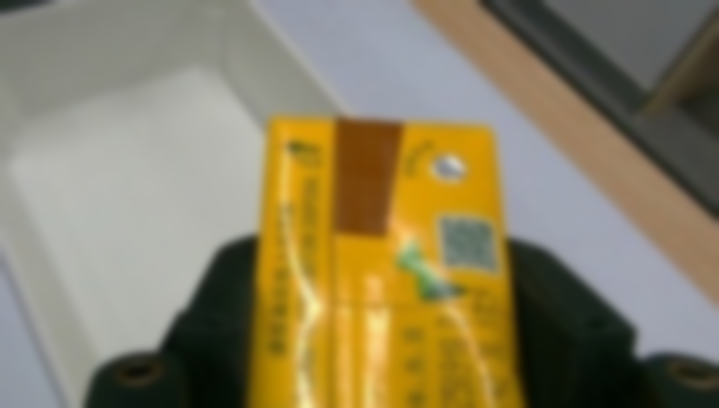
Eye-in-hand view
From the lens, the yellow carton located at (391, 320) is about 8.4 cm away.
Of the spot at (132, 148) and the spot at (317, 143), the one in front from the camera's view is the spot at (317, 143).
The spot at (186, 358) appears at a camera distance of 7.0 cm.
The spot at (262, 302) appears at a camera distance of 8.4 cm.
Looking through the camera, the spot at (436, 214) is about 9.4 cm away.
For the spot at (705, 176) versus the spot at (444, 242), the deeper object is the spot at (705, 176).
